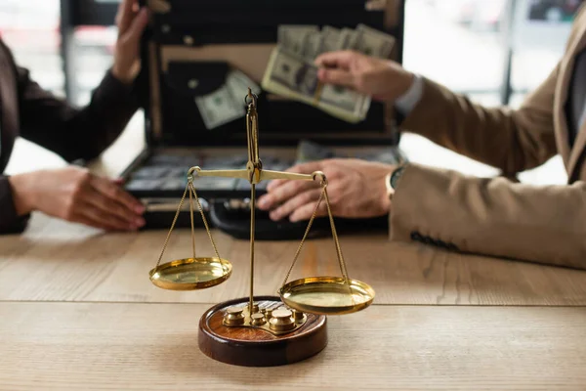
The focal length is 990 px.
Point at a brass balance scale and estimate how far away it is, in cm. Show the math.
Pixel: (253, 313)
Edge pixels: (249, 88), (288, 362)
Size in pixels = sqrt((288 - 249)^2 + (362 - 88)^2) = 277 px
Actual size ≈ 23.7 cm
Distance = focal length * actual size / size in pixels = 990 * 23.7 / 277 = 84.7 cm
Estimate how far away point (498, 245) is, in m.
1.047
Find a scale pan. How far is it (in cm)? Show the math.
Pixel: (326, 295)
Edge pixels: (278, 293), (373, 296)
Size in pixels = sqrt((373 - 278)^2 + (296 - 293)^2) = 95 px
Actual size ≈ 8.0 cm
Distance = focal length * actual size / size in pixels = 990 * 8.0 / 95 = 83.4 cm
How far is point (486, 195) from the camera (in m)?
1.078
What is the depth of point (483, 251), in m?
1.057
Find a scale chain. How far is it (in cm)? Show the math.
Pixel: (305, 234)
Edge pixels: (283, 284), (326, 185)
Size in pixels = sqrt((326 - 283)^2 + (284 - 185)^2) = 108 px
Actual size ≈ 9.6 cm
Distance = focal length * actual size / size in pixels = 990 * 9.6 / 108 = 88.0 cm
